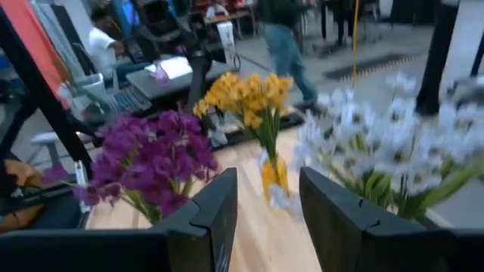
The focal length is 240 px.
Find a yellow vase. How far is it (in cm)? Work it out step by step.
Position in the image: (269, 177)
Edges: (262, 179), (286, 177)
Size in the image = sqrt((286 - 262)^2 + (179 - 177)^2) = 24 px
Real size ≈ 6.3 cm
Distance from the camera = focal length * real size / size in the image = 240 * 6.3 / 24 = 63.0 cm
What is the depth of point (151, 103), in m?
1.135
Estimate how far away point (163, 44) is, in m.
0.530
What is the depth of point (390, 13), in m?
4.322
